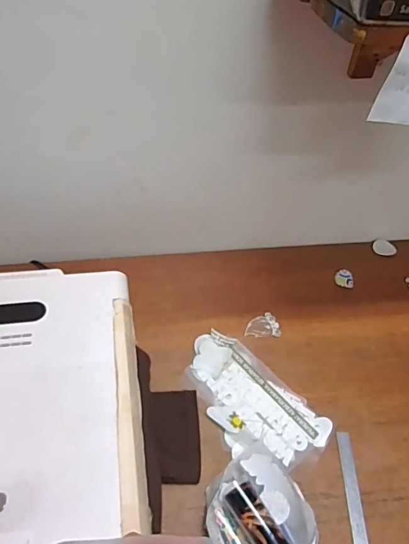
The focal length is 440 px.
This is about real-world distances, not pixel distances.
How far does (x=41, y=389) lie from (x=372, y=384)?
67.1 centimetres

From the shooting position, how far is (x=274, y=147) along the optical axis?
1.029 m

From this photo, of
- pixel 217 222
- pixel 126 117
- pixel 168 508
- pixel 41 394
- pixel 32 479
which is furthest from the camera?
pixel 217 222

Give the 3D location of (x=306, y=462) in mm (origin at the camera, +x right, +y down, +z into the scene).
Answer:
(189, 353, 807)

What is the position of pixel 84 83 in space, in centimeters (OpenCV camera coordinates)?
(-22.8, -35.8, 82.5)

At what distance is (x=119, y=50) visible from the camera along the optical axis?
2.529 ft

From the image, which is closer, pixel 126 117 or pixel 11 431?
pixel 11 431

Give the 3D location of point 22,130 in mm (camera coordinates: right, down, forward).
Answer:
(-369, -287, 886)

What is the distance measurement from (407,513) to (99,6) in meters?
1.027

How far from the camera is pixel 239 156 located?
3.331 feet

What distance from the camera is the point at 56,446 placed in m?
0.618

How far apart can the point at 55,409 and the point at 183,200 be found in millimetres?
581

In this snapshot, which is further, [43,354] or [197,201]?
[197,201]

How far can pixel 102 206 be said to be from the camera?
1.018m

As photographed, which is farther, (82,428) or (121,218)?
(121,218)

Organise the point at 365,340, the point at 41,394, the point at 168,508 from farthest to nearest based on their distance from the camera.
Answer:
the point at 365,340, the point at 168,508, the point at 41,394

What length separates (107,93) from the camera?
0.837 meters

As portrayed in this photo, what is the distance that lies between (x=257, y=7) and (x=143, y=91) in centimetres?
24.6

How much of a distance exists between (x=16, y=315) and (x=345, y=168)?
829 mm

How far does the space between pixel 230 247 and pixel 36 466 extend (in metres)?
0.735

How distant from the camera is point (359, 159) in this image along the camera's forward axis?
1.083m

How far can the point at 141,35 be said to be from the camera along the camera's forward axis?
0.752 metres

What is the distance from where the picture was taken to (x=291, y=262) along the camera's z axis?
3.806 ft
